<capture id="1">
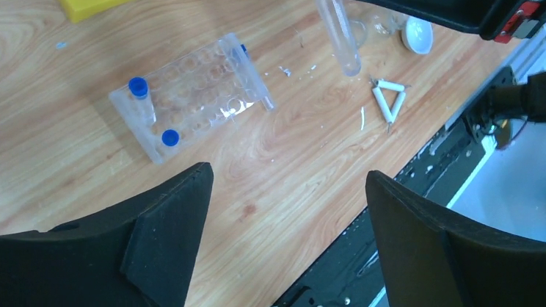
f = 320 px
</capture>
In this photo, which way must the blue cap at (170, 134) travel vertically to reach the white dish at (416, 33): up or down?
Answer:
Up
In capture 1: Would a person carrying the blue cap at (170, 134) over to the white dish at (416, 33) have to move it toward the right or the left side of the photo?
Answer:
Right
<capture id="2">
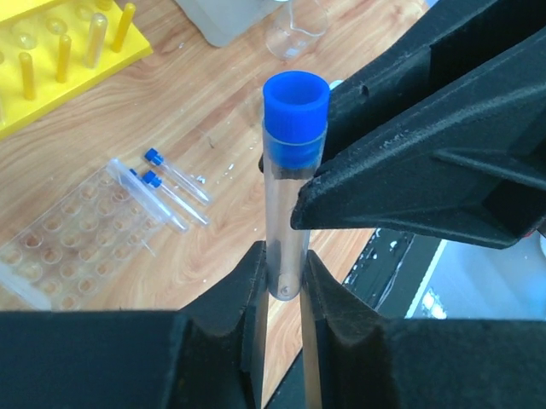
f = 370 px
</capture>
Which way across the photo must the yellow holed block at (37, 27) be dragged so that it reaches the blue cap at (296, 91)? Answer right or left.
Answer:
Right
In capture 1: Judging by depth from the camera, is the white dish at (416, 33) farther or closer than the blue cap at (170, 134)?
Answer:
Farther
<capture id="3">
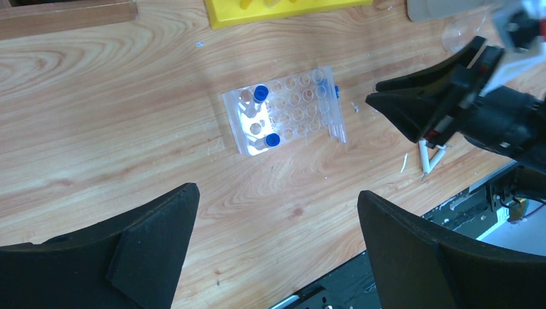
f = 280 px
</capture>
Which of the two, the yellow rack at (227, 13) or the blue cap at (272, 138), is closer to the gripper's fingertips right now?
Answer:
The blue cap
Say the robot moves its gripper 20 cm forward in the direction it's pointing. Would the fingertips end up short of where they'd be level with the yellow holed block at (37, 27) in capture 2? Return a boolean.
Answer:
True
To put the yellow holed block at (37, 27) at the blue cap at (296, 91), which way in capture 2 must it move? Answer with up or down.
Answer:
Down
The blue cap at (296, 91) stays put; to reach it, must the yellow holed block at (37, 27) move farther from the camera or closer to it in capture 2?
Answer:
Closer
